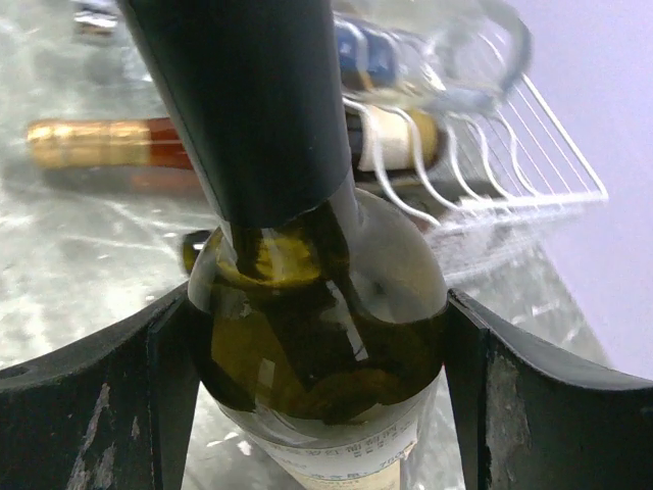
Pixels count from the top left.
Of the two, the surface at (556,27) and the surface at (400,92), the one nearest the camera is the surface at (400,92).
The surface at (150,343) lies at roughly 10.0 cm from the camera.
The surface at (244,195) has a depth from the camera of 8.1 cm.
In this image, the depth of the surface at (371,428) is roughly 11.5 cm.
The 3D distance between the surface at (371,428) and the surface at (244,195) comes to 7.1 cm.
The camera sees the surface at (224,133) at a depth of 7.1 cm.
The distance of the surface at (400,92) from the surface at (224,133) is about 31.1 cm.
